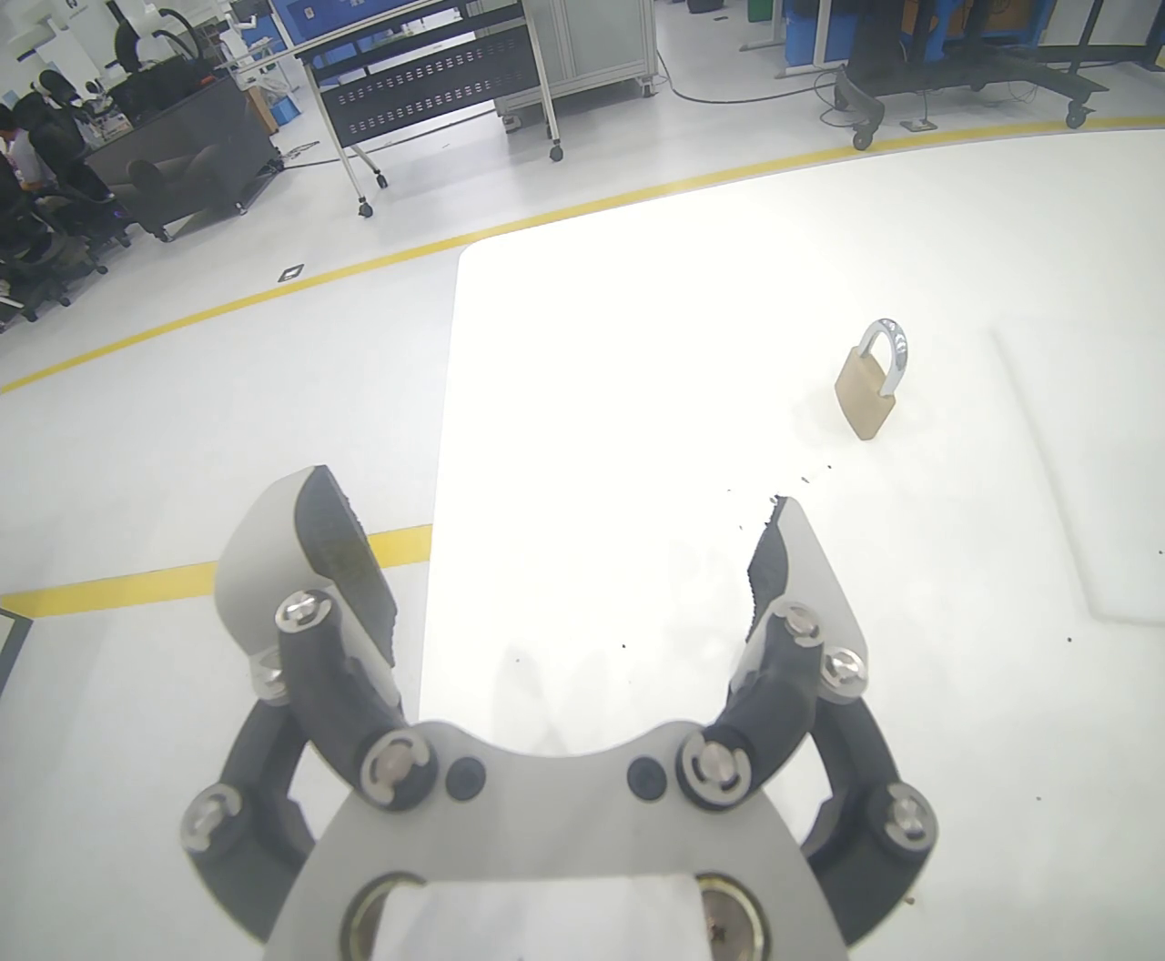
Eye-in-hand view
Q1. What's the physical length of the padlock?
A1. ~0.061 metres

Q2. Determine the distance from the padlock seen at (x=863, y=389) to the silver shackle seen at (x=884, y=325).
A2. ~0.036 metres

